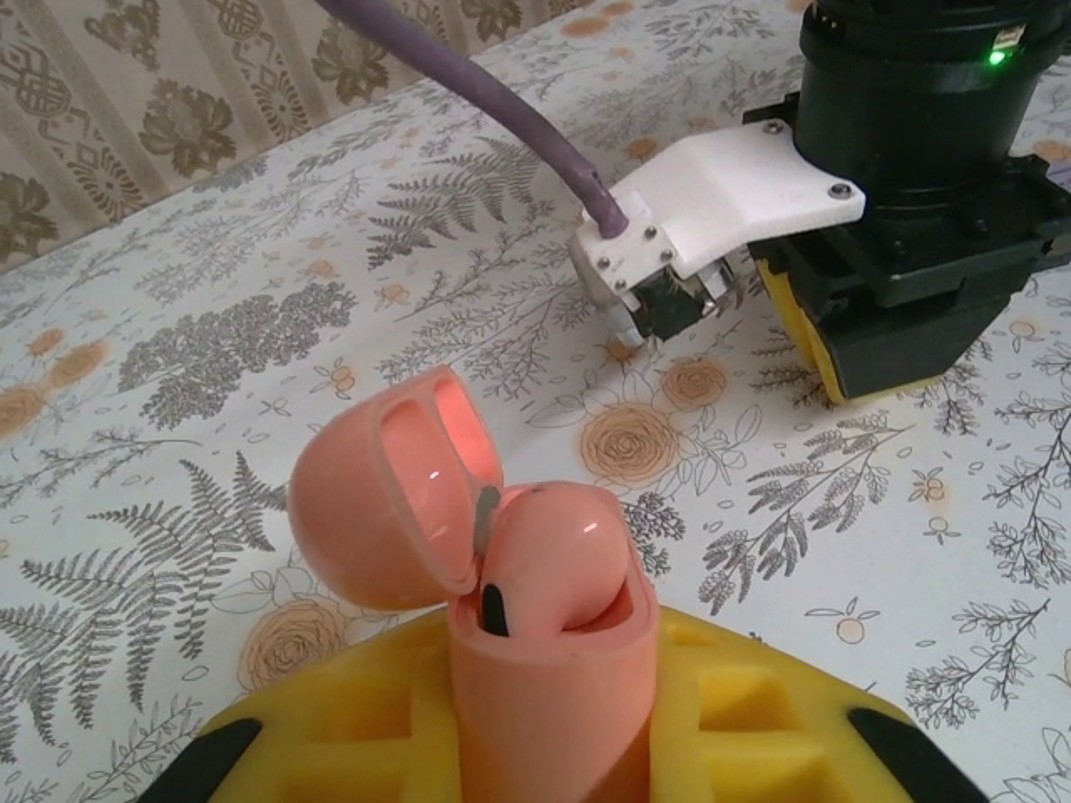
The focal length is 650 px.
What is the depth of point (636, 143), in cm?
41.6
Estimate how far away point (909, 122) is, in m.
0.16
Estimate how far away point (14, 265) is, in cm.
47.6
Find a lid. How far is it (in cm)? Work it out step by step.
Position in the image: (395, 480)
Edge pixels: (353, 409), (448, 598)
Apparent size = √((448 − 353)² + (598 − 409)²) = 212 px
Real size ≈ 2.0 cm
Depth = focal length × real size ÷ apparent size = 650 × 2.0 ÷ 212 = 6.1 cm
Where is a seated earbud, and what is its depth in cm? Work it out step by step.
Position in the image: (556, 564)
Edge pixels: (486, 559), (628, 559)
Apparent size = 628 − 486 = 142 px
Real size ≈ 1.4 cm
Depth = focal length × real size ÷ apparent size = 650 × 1.4 ÷ 142 = 6.4 cm
